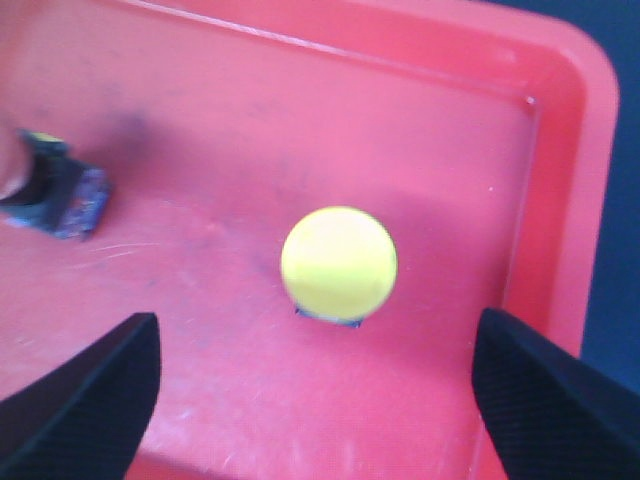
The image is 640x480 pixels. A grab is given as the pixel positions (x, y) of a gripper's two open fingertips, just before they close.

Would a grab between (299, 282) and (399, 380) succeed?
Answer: No

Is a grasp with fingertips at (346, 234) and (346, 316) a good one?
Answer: No

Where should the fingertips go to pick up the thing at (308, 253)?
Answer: [[261, 251], [412, 299]]

